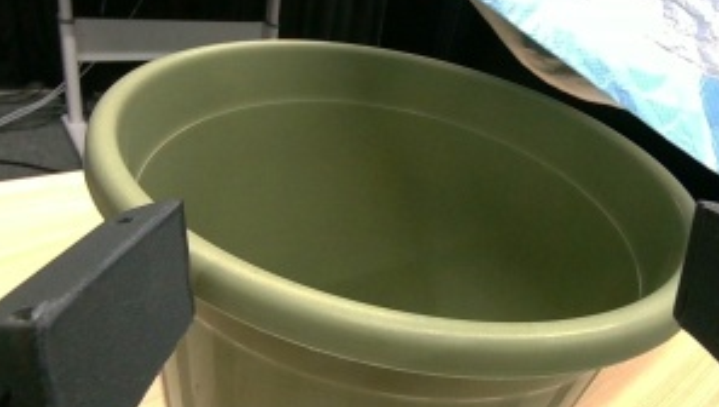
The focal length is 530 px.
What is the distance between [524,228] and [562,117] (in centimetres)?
5.4

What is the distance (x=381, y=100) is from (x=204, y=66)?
8.8cm

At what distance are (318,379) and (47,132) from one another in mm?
2140

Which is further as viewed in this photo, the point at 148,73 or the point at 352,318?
the point at 148,73

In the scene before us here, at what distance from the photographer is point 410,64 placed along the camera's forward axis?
257mm

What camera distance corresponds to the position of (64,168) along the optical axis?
1750 mm

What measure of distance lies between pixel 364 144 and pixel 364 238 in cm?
4.8

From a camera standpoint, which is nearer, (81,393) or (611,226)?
(81,393)

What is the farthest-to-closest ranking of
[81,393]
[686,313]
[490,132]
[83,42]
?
[83,42] > [490,132] > [686,313] > [81,393]

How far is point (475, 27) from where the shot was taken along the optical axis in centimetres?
162.8

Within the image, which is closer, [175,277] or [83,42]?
[175,277]

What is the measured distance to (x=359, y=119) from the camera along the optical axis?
0.261m

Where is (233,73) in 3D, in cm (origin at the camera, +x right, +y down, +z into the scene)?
(-5.3, -5.5, 22.5)

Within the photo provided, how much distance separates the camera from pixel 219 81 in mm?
220

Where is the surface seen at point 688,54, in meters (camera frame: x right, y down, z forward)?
(0.104, -0.047, 0.159)

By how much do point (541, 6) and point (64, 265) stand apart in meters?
0.149

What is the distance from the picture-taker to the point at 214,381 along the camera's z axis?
13.9 centimetres

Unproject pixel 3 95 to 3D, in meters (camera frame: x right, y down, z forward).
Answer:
(-1.386, -0.423, 2.100)

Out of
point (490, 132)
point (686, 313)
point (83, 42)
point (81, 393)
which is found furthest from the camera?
point (83, 42)

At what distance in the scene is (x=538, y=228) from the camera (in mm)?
238

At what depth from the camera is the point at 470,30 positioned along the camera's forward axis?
163.0 cm

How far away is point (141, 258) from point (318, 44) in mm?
192

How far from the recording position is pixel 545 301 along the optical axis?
0.224 m
